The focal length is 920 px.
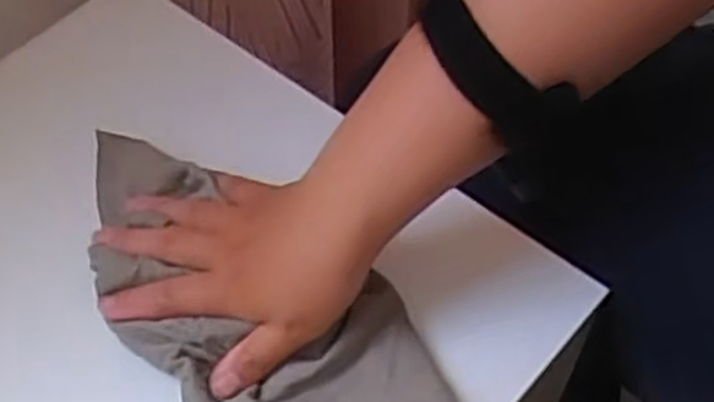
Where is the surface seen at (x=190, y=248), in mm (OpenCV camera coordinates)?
(-83, 24, 456)

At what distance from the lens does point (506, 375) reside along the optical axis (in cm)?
44.0

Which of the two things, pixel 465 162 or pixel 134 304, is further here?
pixel 134 304

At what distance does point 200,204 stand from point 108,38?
6.04 inches

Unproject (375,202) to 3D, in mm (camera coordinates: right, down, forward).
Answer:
(8, 1, 385)

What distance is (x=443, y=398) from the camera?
42.2 cm

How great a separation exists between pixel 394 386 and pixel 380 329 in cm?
2.9

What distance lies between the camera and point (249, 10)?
768mm

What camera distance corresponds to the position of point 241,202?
1.528 ft

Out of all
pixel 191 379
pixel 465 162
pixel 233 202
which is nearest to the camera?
pixel 465 162

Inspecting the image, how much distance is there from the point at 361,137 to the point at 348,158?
0.011 metres

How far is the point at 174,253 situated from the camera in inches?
17.96

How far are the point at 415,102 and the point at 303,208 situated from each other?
0.077 m

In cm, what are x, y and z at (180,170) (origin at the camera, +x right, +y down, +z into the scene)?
(-9.5, -1.6, 49.4)

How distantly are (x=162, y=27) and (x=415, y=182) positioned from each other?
26.2 centimetres

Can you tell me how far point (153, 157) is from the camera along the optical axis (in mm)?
513

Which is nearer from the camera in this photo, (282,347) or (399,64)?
(399,64)

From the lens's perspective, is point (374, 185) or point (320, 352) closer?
point (374, 185)

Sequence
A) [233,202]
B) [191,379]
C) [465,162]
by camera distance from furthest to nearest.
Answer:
[233,202]
[191,379]
[465,162]

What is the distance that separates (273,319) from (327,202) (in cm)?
6.0

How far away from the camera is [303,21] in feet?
2.415

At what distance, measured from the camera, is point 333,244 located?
0.398m

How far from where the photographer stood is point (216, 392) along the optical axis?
16.76 inches
